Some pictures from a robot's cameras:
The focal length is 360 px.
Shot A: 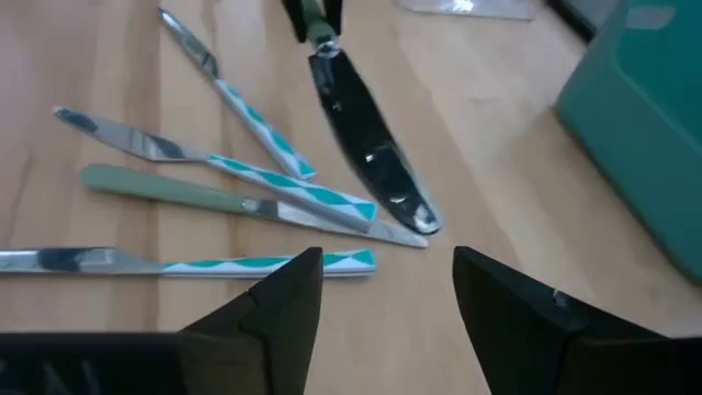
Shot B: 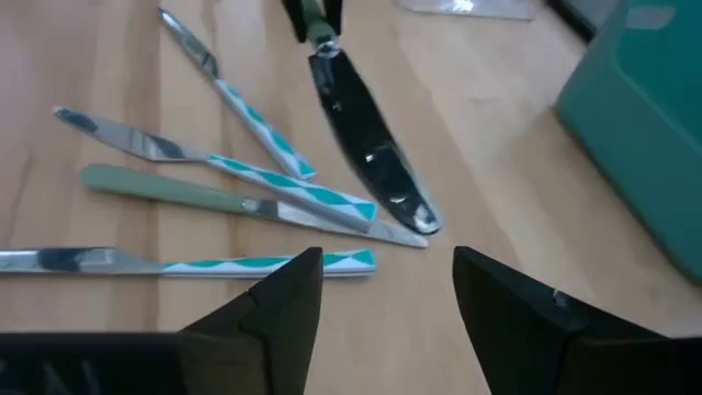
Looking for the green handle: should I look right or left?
Left

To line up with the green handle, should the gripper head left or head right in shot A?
Left

